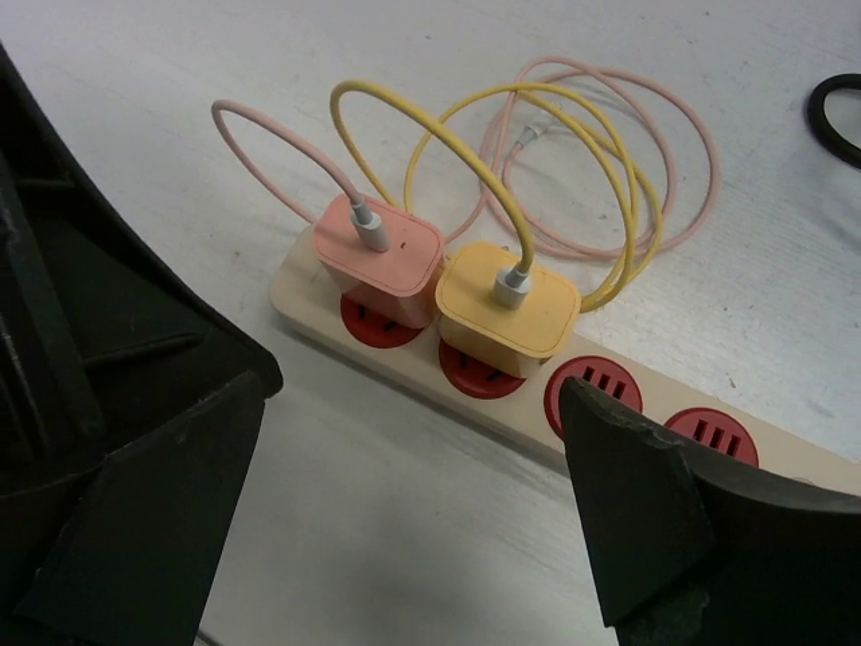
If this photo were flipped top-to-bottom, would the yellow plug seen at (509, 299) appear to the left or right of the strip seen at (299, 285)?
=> right
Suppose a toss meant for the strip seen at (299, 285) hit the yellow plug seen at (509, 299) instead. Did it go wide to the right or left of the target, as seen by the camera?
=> right
